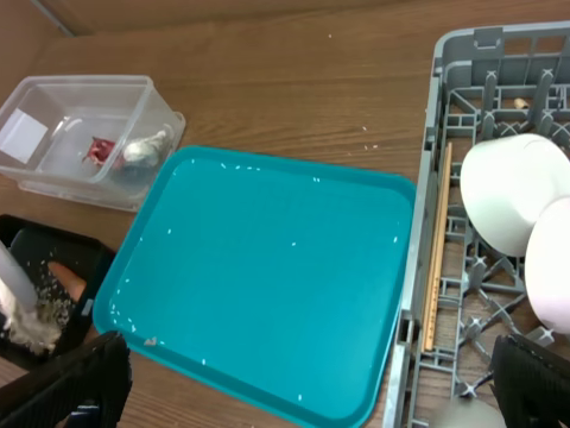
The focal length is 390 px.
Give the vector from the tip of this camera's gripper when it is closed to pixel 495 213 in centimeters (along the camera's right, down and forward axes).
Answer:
(17.7, -3.5, 22.7)

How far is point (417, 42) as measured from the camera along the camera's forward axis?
568 millimetres

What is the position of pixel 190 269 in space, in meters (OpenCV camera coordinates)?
(-0.129, 0.076, 0.542)

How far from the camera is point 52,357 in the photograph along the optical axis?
0.559 meters

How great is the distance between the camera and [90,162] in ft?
2.336

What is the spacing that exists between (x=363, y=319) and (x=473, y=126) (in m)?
0.275

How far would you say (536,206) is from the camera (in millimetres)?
309

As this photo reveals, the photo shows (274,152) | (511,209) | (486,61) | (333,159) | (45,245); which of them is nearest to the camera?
(511,209)

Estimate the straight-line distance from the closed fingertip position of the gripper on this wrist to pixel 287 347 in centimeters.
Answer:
37.1

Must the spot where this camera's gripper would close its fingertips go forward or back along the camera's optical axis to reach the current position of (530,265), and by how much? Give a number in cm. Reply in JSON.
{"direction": "forward", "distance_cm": 19.8}

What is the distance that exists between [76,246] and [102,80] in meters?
0.272

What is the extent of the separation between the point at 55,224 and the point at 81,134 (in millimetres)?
186

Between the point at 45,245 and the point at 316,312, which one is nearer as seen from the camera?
the point at 316,312

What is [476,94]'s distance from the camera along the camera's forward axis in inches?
18.76

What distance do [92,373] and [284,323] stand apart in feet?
1.284

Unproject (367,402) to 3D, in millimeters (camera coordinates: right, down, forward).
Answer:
(85, 194, 391)

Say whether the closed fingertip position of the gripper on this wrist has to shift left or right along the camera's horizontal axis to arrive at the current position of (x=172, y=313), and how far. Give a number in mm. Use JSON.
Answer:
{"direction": "left", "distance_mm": 154}

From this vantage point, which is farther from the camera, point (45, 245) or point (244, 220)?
point (45, 245)

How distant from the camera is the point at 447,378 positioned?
1.219ft

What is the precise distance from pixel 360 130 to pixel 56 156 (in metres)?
0.587

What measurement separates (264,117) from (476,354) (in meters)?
0.445

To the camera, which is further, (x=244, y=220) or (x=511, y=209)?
(x=244, y=220)

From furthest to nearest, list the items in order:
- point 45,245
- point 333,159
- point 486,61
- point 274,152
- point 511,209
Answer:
1. point 45,245
2. point 274,152
3. point 333,159
4. point 486,61
5. point 511,209

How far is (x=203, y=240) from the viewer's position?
21.85 inches

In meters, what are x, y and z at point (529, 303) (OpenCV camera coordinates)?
(0.247, 0.091, 0.372)

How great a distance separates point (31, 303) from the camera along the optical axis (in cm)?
47.2

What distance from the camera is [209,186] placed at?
0.593 metres
